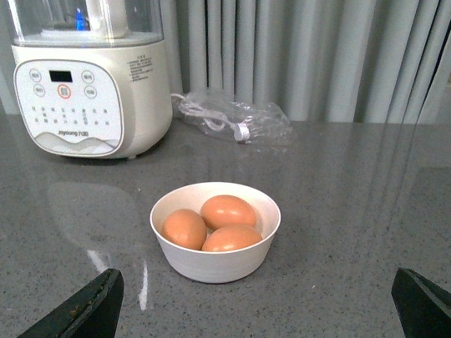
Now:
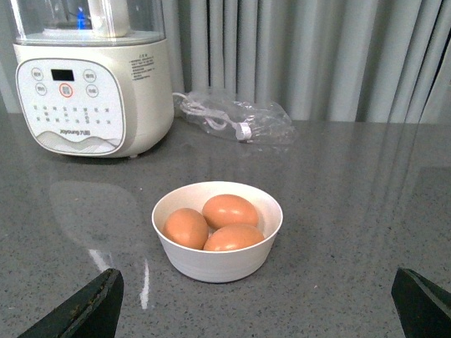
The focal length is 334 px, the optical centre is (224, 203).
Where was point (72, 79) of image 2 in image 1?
[70, 80]
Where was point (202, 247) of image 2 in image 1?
[200, 248]
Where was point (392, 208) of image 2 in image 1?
[390, 208]
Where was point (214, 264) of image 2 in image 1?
[212, 265]
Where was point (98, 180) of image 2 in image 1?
[96, 181]
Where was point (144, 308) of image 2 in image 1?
[143, 308]
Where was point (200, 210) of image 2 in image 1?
[198, 211]
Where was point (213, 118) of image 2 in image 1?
[211, 118]
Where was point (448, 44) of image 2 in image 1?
[445, 45]
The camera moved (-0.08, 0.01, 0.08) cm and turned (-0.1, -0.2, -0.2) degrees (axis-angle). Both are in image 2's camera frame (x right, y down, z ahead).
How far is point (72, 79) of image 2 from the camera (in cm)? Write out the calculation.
Same point in image 1: (70, 80)
Lens distortion: small
With the camera's turn undone = (70, 80) rotated by (0.1, 0.2, 0.2) degrees = (72, 79)
Parallax in x = 72 - 72 = 0 px, too small to triangulate
Depth by eye: about 42.9 cm
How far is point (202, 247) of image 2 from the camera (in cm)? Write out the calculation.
Same point in image 1: (200, 248)
Lens distortion: small
With the camera's turn undone = (200, 248) rotated by (0.1, 0.2, 0.2) degrees = (201, 247)
Parallax in x = 201 - 202 = -1 px, too small to triangulate
Depth by eye: about 29.6 cm
